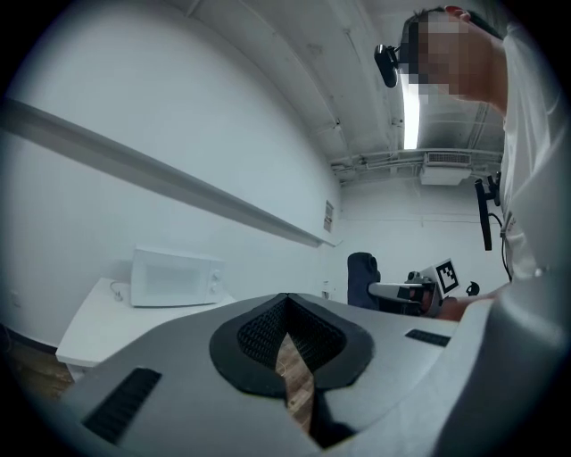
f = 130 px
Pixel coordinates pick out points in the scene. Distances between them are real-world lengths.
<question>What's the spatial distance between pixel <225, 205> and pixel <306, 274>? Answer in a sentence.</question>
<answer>In the real scene, pixel <225, 205> and pixel <306, 274> are separated by 5.5 feet, point to point.</answer>
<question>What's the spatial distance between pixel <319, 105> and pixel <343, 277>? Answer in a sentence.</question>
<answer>In the real scene, pixel <319, 105> and pixel <343, 277> are separated by 9.9 feet, point to point.</answer>
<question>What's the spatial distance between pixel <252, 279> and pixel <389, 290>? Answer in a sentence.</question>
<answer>In the real scene, pixel <252, 279> and pixel <389, 290> are separated by 4.3 feet, point to point.</answer>
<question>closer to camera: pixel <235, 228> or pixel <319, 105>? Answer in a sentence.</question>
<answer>Weighing pixel <235, 228> against pixel <319, 105> for camera distance, the nearer is pixel <235, 228>.</answer>
